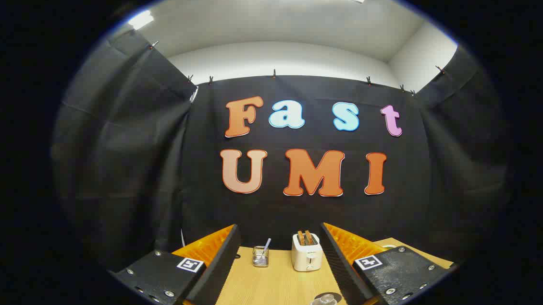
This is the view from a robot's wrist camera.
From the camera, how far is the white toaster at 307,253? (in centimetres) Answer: 46.3 cm
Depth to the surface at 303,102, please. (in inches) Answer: 39.6 in
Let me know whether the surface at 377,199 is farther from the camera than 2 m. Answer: no
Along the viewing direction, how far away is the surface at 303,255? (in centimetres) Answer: 46.1 cm
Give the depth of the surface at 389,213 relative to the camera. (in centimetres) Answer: 73.6 cm
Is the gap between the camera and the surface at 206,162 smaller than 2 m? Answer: yes
